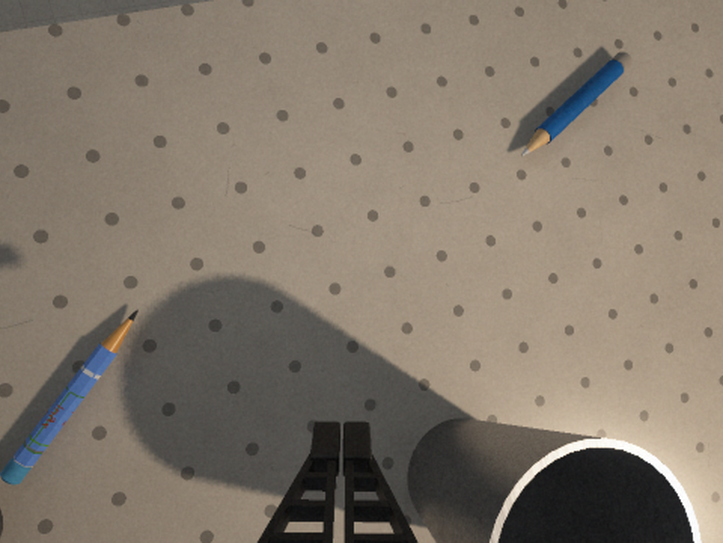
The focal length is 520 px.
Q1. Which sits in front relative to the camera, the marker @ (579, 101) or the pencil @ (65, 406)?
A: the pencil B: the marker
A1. A

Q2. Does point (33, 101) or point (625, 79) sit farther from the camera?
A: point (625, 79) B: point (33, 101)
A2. A

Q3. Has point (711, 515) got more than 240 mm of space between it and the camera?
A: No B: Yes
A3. B

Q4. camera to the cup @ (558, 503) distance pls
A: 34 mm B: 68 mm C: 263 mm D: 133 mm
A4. C

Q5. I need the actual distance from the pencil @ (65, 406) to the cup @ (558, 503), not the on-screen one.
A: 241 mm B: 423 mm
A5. A

